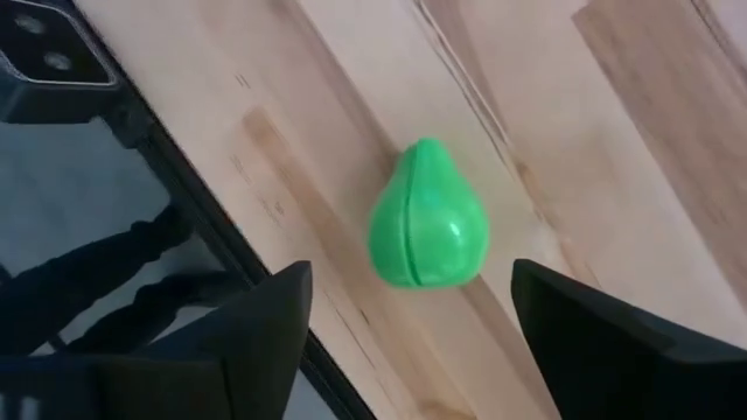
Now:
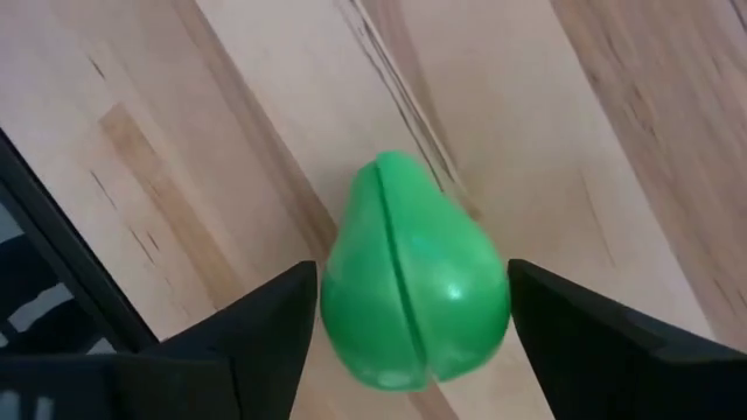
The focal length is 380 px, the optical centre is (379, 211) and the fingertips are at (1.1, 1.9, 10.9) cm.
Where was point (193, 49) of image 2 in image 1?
[311, 61]
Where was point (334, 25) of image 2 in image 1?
[413, 36]
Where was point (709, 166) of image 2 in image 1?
[693, 123]
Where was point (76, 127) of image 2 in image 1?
[225, 125]
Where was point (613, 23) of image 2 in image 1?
[616, 29]
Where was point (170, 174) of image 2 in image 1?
[293, 154]
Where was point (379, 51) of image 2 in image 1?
[450, 56]
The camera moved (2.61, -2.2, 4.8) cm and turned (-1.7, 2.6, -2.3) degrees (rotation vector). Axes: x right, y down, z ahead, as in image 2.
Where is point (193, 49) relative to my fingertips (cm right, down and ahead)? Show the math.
Match in image 1: (311, 61)
Lens distortion: small
Corrected for the turn = (311, 61) rotated by (1.7, -2.6, 2.3) degrees = (299, 43)
Parallax in x = 299 − 193 = 106 px
Pixels from centre = 299 − 379 = -80 px
Depth = (focal length × move right − pixels from centre × move ahead) ÷ parallax = (380 × 2.61 − (-80) × 4.8) ÷ 106 = (991.8 − (-384)) ÷ 106 = 1375.8 ÷ 106 = 13.0 cm
Right of the camera = (x − centre x) × depth ÷ focal length = (193 − 379) × 13.0 ÷ 380 = -6.4 cm
Down from the camera = (y − centre y) × depth ÷ focal length = (49 − 211) × 13.0 ÷ 380 = -5.5 cm
Offset = (right, down, depth) − fingertips = (-6.4, -5.5, 13.0) − (1.1, 1.9, 10.9) = (-7.5, -7.4, 2.1) cm
Is that point where the fingertips would close? no
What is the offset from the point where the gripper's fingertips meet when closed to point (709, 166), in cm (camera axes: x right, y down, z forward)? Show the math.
Match in image 1: (693, 123)
Lens distortion: small, but the point shifts too little to triangulate reliably
Depth ≈ 10.8 cm
Right of the camera = (x − centre x) × depth ÷ focal length = (709 − 379) × 10.8 ÷ 380 = 9.4 cm
Down from the camera = (y − centre y) × depth ÷ focal length = (166 − 211) × 10.8 ÷ 380 = -1.3 cm
Offset = (right, down, depth) − fingertips = (9.4, -1.3, 10.8) − (1.1, 1.9, 10.9) = (8.3, -3.2, -0.1) cm
Is that point where the fingertips would close? no
